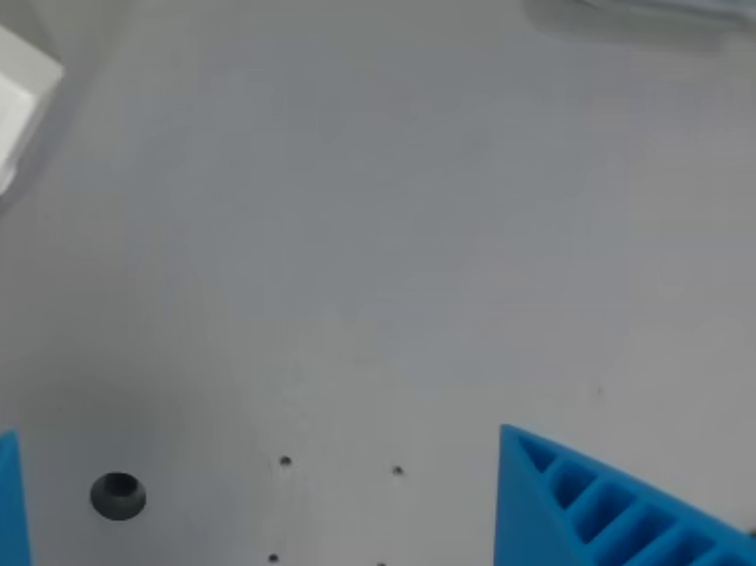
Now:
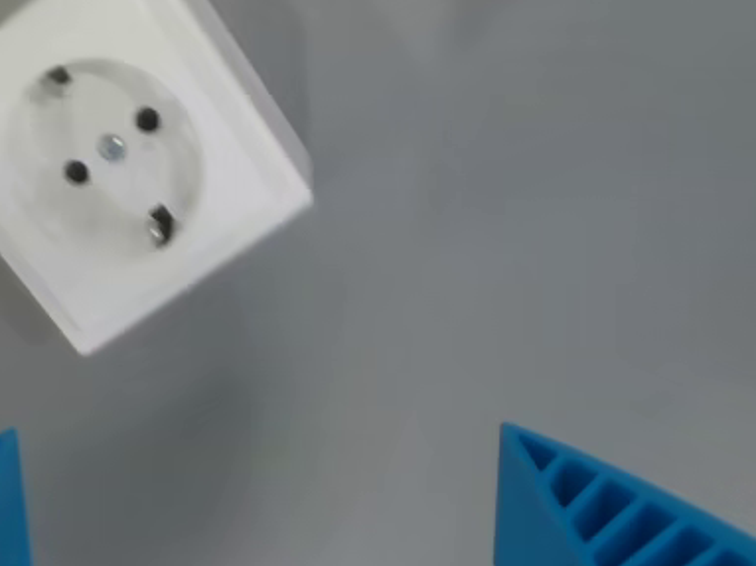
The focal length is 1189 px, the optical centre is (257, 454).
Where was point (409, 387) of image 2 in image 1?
[245, 227]
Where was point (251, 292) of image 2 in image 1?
[76, 201]
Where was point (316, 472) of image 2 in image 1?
[205, 331]
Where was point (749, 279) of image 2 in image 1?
[488, 8]
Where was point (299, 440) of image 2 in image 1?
[177, 310]
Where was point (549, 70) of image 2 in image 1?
out of view
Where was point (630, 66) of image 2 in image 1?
out of view
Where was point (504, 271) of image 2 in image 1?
[273, 93]
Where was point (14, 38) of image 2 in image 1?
out of view
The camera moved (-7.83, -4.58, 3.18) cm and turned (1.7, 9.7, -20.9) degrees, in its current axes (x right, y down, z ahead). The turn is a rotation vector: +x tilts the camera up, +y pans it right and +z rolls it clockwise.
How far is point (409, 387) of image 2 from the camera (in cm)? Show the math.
In image 1: (245, 227)
Lens distortion: small
With the camera's turn undone = (245, 227) rotated by (-1.7, -9.7, 20.9) degrees = (123, 235)
Disparity in x = 123 − 409 = -286 px
Pixels from centre = 123 − 257 = -134 px
Depth = (focal length × move right − pixels from centre × move ahead) / disparity = (1189 × (-7.83) − (-134) × 3.18) / (-286) = (-9309.87 − (-426.12)) / (-286) = -8883.75 / (-286) = 31.1 cm
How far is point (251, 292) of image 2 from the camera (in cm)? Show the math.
In image 1: (76, 201)
Lens distortion: small
With the camera's turn undone = (76, 201) rotated by (-1.7, -9.7, 20.9) degrees = (-30, 143)
Disparity in x = -30 − 251 = -281 px
Pixels from centre = -30 − 257 = -287 px
Depth = (focal length × move right − pixels from centre × move ahead) / disparity = (1189 × (-7.83) − (-287) × 3.18) / (-281) = (-9309.87 − (-912.66)) / (-281) = -8397.21 / (-281) = 29.9 cm
